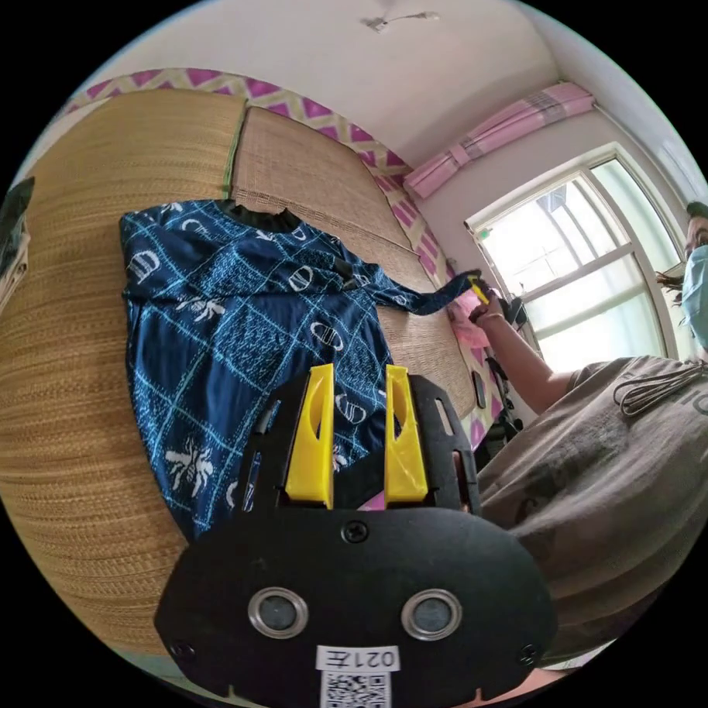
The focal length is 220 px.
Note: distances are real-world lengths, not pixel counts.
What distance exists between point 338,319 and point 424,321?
406 millimetres

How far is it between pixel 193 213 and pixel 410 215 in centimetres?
136.4

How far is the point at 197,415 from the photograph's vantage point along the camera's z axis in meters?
0.23

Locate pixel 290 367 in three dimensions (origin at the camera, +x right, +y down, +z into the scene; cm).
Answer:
(-10.6, 2.2, 35.1)

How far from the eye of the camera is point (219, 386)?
26.3 centimetres

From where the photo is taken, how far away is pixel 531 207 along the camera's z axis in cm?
104.0

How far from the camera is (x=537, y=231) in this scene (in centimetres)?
105.5

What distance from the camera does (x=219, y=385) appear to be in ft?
0.86

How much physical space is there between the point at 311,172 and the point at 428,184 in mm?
1154

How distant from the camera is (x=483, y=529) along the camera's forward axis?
0.04 metres

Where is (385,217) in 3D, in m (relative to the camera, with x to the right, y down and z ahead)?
(0.149, -0.673, 0.950)

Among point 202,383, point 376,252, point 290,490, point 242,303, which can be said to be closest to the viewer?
point 290,490

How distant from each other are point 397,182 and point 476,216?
2.434 ft

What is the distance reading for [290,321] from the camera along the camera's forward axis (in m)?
0.39

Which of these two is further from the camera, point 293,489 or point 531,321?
point 531,321

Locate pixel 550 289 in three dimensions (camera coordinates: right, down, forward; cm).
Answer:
(130.3, -45.1, 106.0)

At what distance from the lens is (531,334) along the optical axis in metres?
1.16

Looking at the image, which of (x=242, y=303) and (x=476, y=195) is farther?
(x=476, y=195)

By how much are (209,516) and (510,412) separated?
146.0 cm

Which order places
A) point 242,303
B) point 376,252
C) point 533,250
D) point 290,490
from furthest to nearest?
point 533,250
point 376,252
point 242,303
point 290,490

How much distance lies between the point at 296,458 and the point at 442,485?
5.1cm

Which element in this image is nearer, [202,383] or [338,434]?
[202,383]

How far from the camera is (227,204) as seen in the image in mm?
374
